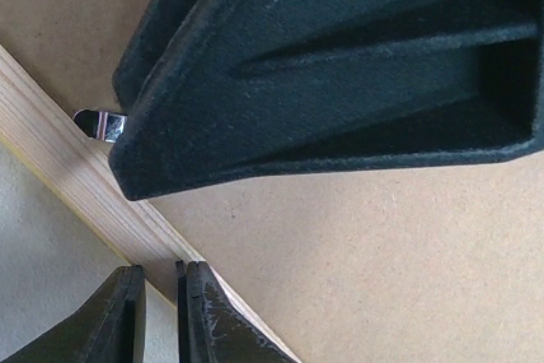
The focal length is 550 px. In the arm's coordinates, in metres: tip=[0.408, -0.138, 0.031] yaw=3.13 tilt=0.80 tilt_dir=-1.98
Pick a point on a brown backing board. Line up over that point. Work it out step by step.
Brown backing board: at (523, 273)
Where the gripper would land: (163, 275)
Offset right in the image ≈ 0.169 m
Offset up in the image ≈ -0.021 m
Image right, in the arm's axes = (cos(yaw), sin(yaw)) = (cos(3.13), sin(3.13)) = (-1.000, 0.012)
Image up, in the arm's axes = (-sin(yaw), cos(yaw)) = (-0.012, -1.000)
Move = offset right × image right + offset up × image up = 0.169 × (-1.000, 0.012) + (-0.021) × (-0.012, -1.000) = (-0.169, 0.023) m
New position = tip + move = (0.408, -0.138) + (-0.169, 0.023) = (0.239, -0.115) m
Distance to move = √((-0.169)² + 0.023²) = 0.171 m
Lined up already (within 0.02 m)? 0.171 ≥ 0.02, so no
